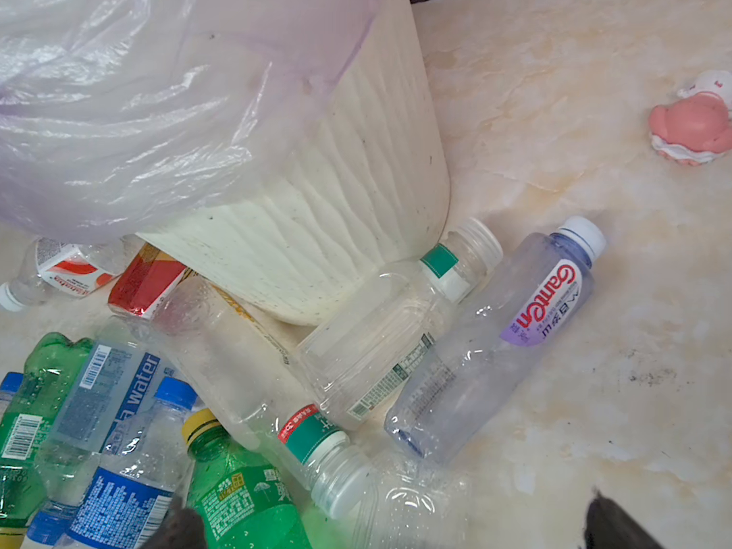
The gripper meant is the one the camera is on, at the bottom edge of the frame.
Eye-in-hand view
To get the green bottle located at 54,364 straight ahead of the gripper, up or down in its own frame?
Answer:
Move the gripper down.
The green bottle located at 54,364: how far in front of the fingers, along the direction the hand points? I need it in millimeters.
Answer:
Approximately 260 millimeters.
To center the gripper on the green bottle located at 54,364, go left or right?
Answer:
Should be left.
